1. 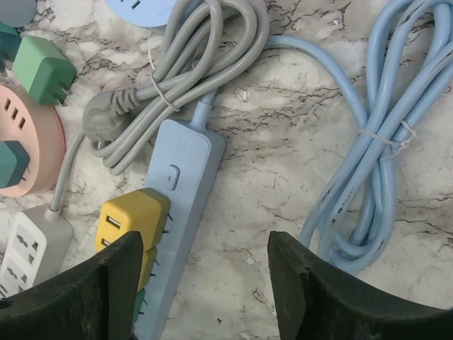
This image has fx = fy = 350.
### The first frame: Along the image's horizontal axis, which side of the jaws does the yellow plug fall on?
left

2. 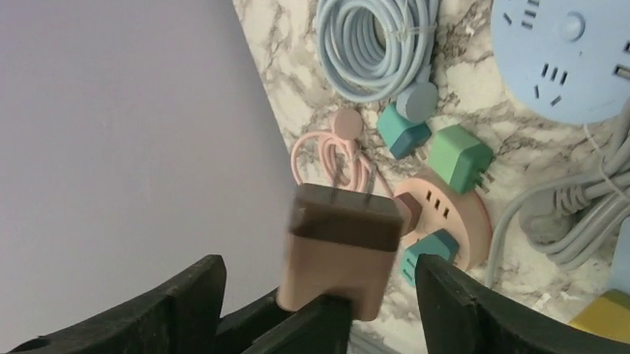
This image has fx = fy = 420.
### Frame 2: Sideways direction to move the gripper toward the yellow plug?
right

